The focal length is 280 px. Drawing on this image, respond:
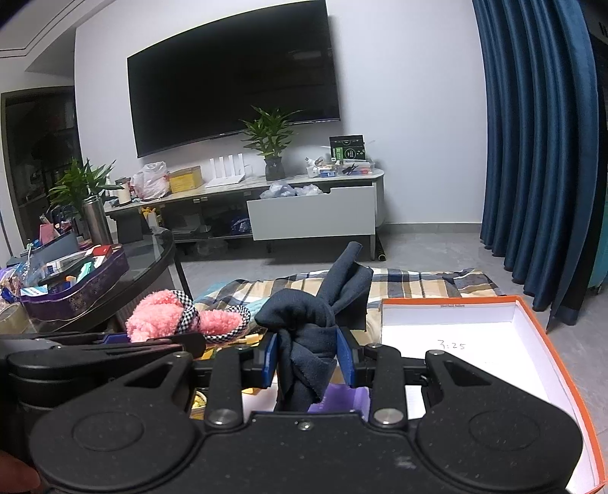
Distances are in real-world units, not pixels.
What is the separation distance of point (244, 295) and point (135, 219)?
52.9 cm

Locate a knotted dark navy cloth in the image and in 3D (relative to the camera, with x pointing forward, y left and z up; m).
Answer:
(312,323), at (0.138, -0.003, -0.028)

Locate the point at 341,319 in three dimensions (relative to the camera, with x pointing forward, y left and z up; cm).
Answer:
(15.7, -2.0, -3.0)

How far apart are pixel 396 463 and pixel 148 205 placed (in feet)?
5.782

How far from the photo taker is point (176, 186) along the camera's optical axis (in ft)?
5.198

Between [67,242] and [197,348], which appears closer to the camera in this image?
[197,348]

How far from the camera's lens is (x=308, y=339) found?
0.132 m

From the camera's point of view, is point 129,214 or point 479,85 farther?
point 479,85

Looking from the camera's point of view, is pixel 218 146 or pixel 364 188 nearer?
pixel 364 188

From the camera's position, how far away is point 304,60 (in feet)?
4.251

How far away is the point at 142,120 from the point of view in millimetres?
1529

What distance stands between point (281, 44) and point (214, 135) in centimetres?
69.4

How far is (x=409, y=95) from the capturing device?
4.428ft

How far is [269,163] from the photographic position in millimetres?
1443

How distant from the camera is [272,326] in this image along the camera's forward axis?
0.133 metres

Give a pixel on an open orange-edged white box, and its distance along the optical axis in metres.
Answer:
(475, 334), 0.359 metres

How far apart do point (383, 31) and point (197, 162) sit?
1.447 meters

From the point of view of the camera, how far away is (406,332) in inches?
15.71

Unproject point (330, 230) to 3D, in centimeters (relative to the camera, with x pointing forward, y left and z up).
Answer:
(133.6, -11.6, 17.0)
